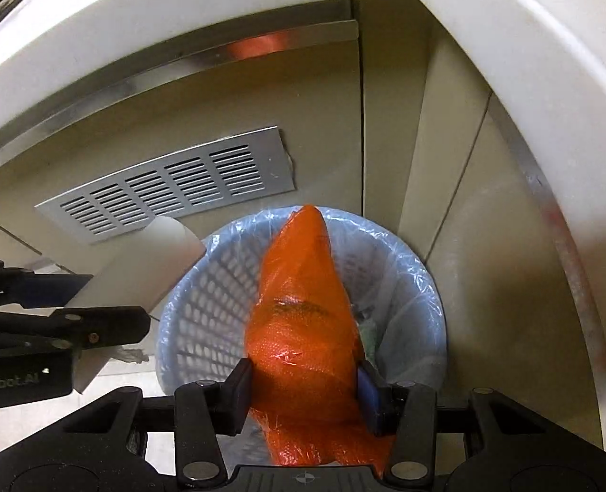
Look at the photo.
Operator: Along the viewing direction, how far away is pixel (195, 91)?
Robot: Approx. 20 centimeters.
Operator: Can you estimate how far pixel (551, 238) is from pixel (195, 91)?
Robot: Approx. 21 centimeters.
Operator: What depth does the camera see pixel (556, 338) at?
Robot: Approx. 12 centimeters.
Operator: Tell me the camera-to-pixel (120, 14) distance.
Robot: Approx. 12 centimeters.
